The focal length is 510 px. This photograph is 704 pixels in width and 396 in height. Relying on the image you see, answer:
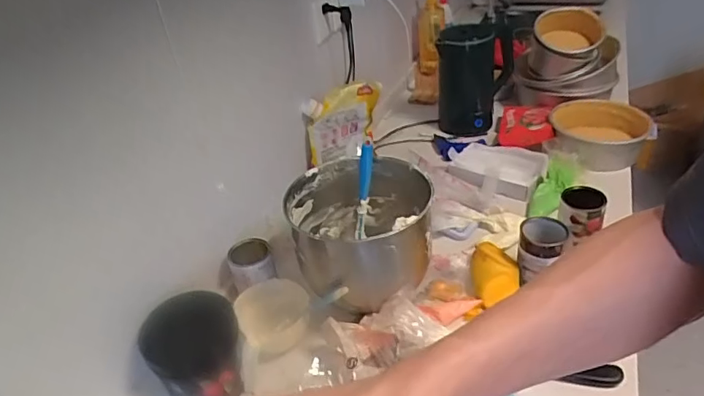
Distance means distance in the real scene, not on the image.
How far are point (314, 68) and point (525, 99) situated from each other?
0.691m

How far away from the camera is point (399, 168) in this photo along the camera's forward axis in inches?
33.21

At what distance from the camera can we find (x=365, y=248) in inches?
27.47

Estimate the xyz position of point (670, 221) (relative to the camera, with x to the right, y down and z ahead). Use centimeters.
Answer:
(20.0, 1.5, 32.0)

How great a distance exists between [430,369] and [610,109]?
1197 mm

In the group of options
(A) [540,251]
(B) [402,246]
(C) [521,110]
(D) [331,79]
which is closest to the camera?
(B) [402,246]

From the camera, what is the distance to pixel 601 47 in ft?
4.215

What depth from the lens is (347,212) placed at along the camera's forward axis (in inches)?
36.24

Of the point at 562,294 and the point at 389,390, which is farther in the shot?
the point at 562,294

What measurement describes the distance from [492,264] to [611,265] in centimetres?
54.0

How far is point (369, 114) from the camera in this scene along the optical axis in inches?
44.55

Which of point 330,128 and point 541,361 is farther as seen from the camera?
point 330,128

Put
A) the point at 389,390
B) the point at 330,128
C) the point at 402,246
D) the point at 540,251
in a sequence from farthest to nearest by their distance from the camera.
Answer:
the point at 330,128 > the point at 540,251 > the point at 402,246 > the point at 389,390

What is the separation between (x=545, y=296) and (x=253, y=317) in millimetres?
613

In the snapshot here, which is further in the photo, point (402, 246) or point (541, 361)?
point (402, 246)

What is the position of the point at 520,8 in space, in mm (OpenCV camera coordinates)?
(795, -895, 2401)

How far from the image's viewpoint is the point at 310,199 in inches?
34.47

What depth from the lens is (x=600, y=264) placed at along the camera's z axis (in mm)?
318

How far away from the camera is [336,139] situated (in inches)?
44.45

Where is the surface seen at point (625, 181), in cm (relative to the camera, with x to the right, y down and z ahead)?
(61.1, -3.7, 113.7)

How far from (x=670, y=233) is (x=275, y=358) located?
0.612 meters

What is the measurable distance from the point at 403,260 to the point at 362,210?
0.154 metres

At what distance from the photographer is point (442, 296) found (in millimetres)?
847
